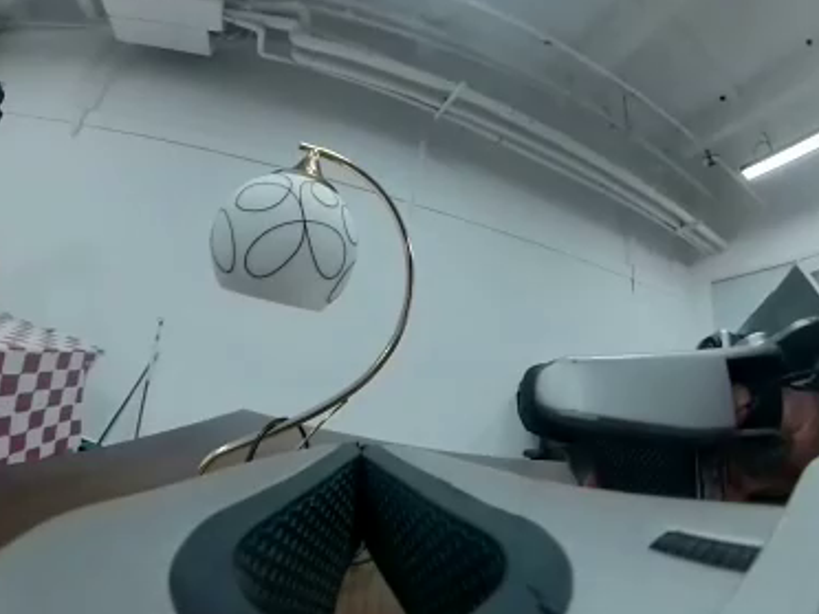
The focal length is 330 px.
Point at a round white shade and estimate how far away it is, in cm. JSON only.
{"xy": [282, 238], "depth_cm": 23.3}
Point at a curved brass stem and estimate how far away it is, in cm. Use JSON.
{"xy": [315, 152], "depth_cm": 30.9}
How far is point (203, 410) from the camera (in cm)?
176.1
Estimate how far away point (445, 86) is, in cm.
194.8
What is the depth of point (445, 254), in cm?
234.4
